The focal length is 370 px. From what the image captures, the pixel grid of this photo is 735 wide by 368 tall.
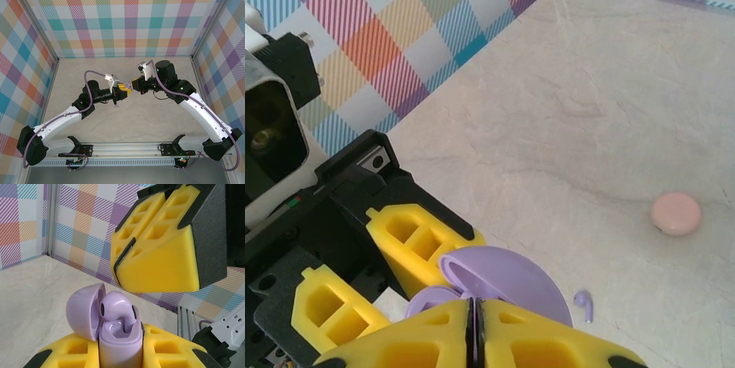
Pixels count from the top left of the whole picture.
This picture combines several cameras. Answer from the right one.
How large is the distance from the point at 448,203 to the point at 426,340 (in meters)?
0.501

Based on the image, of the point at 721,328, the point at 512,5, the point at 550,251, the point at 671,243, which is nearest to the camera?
the point at 721,328

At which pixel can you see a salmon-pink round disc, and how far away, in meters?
[676, 212], 0.420 meters

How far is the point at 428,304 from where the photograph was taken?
11.5 cm

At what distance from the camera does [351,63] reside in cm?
66.6

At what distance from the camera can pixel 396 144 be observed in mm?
690

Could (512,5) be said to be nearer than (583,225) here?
No

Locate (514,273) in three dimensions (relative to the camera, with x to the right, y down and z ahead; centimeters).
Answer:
(0.7, 2.5, 10.6)

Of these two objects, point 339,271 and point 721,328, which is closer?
point 339,271

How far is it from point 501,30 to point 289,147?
2.646 feet

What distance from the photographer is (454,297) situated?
0.375 ft

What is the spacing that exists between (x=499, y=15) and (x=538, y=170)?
0.450 metres

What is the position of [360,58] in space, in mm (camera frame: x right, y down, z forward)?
(-241, -233, 673)

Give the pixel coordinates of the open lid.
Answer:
(515, 276)

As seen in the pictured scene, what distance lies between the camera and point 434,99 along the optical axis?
71.9cm

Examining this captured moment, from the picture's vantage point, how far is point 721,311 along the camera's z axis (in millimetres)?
371

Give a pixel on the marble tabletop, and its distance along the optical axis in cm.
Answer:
(623, 92), 55.8 cm

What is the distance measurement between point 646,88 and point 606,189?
0.582ft

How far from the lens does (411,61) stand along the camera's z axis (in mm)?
739

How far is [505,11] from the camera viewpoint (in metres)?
0.819
